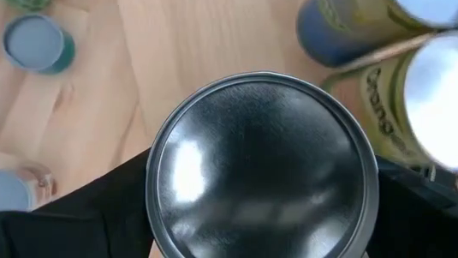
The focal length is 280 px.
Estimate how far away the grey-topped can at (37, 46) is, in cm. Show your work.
Physical span ≈ 6.4 cm
Edges: (32, 71), (45, 16)
Span in the image = √((45 − 32)² + (71 − 16)²) = 57 px
Distance from the camera = focal length × physical span / span in the image = 280 × 6.4 / 57 = 31.4 cm
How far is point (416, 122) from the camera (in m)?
0.13
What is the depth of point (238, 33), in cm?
22.1
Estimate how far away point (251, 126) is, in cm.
8.2
